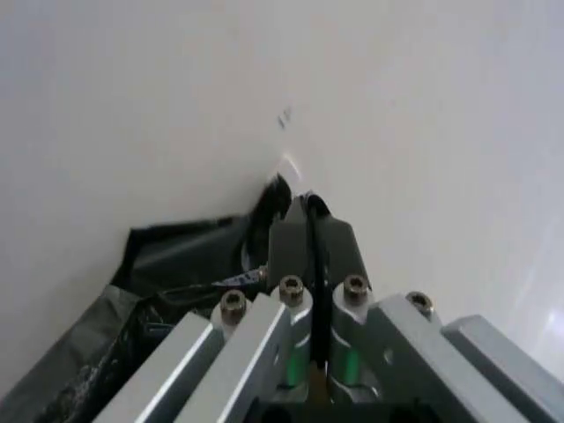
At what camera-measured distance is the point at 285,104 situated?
42.7 cm

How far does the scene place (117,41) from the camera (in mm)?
294

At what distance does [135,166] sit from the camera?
1.085 feet

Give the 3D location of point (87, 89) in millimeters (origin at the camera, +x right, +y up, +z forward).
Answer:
(-198, 95, 289)

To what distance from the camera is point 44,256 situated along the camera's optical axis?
0.301 meters

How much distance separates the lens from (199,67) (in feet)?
1.133

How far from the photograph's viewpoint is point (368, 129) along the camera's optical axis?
0.539 metres

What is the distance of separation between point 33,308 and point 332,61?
459mm

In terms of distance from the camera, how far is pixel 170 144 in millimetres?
348

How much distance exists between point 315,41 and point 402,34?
0.201 metres

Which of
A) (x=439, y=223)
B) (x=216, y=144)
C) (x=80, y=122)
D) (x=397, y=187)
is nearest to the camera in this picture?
(x=80, y=122)

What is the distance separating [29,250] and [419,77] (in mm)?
655

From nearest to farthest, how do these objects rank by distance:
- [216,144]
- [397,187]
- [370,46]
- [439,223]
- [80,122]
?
[80,122] < [216,144] < [370,46] < [397,187] < [439,223]

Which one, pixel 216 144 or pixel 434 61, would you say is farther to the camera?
pixel 434 61

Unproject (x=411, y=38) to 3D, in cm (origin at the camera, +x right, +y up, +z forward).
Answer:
(24.6, 24.8, 54.0)

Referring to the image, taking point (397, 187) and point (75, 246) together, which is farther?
point (397, 187)

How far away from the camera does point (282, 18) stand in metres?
0.390

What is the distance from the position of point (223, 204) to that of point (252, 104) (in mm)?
112

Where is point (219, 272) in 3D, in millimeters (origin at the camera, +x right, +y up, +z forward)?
(-84, -60, 392)

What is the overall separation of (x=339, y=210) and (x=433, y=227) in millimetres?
373

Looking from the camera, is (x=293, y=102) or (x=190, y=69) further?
(x=293, y=102)

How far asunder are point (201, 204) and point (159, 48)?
149 millimetres

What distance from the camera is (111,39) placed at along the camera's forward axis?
0.953 ft
